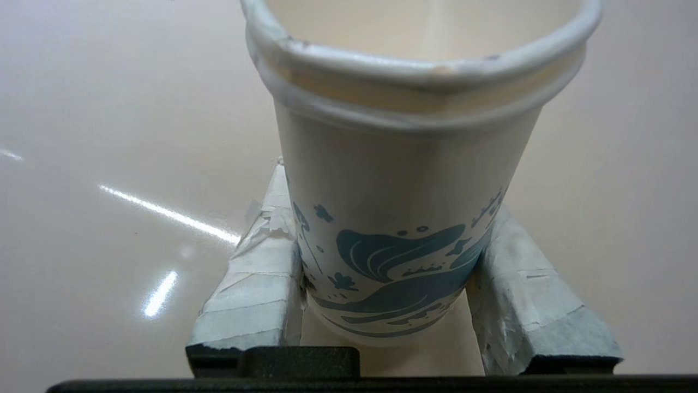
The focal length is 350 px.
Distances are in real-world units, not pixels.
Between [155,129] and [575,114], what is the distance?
223 mm

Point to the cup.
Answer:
(403,218)

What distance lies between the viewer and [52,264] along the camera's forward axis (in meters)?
0.149

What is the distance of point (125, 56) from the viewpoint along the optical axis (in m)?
0.213

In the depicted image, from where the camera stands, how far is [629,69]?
0.206m

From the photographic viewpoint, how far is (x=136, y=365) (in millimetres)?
131

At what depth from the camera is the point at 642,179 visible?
0.169 meters

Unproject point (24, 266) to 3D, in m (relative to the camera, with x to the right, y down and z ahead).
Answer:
(-0.138, 0.029, 0.149)

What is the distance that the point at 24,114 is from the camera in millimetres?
190

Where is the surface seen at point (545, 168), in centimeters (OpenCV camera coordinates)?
(9.5, -1.4, 17.2)

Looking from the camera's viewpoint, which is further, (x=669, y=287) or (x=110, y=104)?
(x=110, y=104)

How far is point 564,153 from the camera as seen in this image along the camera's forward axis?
0.581 ft

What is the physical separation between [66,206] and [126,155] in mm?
34

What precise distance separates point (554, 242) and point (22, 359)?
0.709 ft

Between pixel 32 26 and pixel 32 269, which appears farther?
pixel 32 26

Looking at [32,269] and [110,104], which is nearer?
[32,269]

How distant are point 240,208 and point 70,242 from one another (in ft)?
0.243

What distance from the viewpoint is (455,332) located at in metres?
0.137
